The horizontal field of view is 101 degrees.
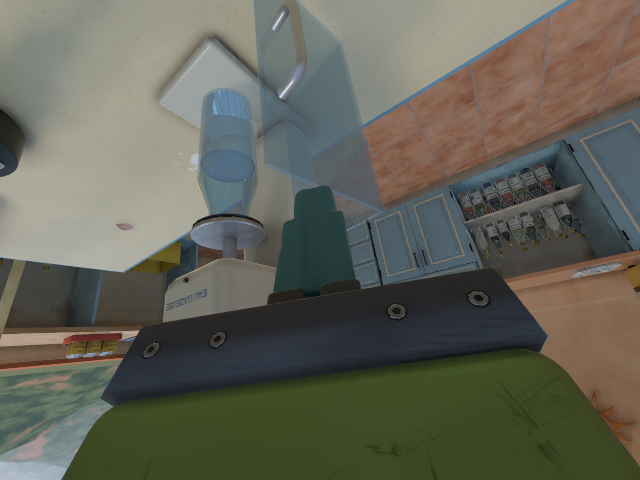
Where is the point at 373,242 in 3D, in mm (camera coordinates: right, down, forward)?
(464, 22, 2312)

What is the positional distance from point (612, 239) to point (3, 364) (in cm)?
368.5

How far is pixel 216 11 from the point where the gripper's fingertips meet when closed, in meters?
0.305

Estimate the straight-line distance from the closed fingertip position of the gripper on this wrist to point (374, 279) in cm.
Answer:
215.0

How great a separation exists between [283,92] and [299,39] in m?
0.036

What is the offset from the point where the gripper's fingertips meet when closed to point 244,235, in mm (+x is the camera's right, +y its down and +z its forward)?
(-91, 12, 171)

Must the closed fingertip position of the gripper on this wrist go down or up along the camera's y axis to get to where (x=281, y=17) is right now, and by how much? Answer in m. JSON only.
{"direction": "up", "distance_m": 0.163}

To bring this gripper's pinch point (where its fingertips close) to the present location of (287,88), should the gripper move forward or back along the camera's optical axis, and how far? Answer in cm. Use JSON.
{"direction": "forward", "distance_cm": 3.6}

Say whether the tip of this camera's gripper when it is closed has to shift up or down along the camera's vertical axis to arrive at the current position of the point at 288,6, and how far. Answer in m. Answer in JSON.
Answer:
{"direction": "up", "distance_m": 0.161}

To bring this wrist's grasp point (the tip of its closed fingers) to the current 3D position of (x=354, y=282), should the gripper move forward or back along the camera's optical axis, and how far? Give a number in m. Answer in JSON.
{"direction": "back", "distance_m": 0.071}

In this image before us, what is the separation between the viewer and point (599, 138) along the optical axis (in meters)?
1.593

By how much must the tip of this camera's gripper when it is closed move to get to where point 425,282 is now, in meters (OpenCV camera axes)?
(0.027, 0.028, -0.088)

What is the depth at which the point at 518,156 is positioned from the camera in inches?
73.83

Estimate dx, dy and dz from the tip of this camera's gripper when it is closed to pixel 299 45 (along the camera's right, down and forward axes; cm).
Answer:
(-1.3, -11.5, 3.0)

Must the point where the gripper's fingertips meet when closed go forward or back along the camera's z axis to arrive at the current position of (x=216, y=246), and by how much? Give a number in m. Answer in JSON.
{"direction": "forward", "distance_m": 0.190}

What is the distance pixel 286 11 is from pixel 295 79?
3.08 inches

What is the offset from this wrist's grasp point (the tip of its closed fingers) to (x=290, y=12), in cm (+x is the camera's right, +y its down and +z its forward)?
(-2.1, -15.2, 4.6)

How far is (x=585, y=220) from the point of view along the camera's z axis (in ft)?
5.973

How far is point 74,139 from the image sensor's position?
43.2 centimetres

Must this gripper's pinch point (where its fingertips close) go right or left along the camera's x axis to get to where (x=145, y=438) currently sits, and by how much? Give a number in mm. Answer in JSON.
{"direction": "left", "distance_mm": 31}
